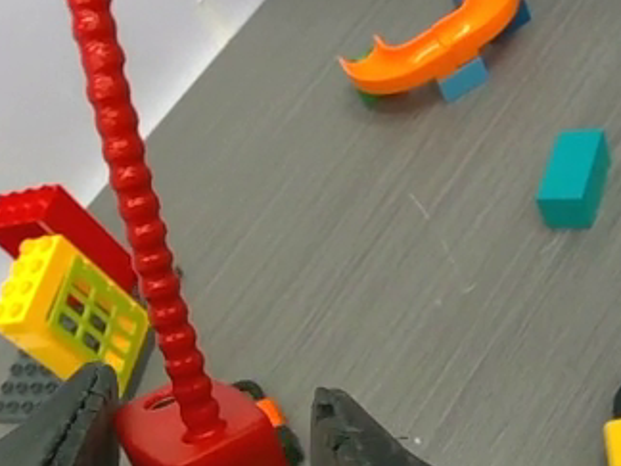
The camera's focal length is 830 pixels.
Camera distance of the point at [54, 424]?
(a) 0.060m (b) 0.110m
b

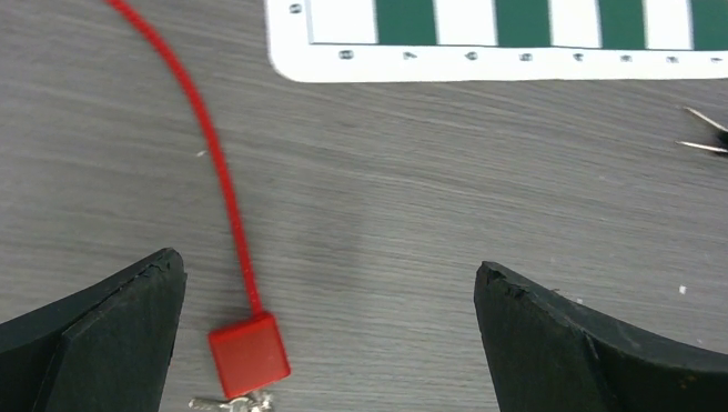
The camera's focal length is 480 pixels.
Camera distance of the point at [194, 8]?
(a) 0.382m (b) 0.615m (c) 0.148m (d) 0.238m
d

